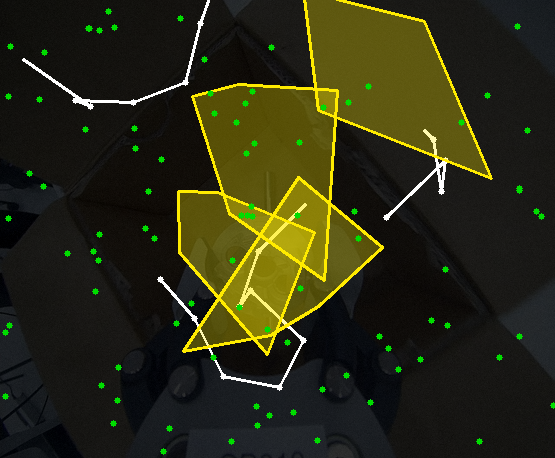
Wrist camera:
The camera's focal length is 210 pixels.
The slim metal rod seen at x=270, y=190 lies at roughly 0.307 meters from the camera.
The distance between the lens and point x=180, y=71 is 0.181 meters.
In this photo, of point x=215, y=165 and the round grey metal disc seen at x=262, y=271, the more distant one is point x=215, y=165.
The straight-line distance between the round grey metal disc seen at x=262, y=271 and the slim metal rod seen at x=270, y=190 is 0.206 meters.
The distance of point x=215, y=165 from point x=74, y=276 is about 0.216 meters.
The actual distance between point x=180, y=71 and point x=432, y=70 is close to 0.200 meters.
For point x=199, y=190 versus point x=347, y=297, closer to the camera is point x=347, y=297.
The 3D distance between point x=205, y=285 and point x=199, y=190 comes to 0.276 meters.
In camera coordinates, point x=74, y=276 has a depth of 0.188 meters.
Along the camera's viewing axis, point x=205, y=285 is 0.090 meters out.
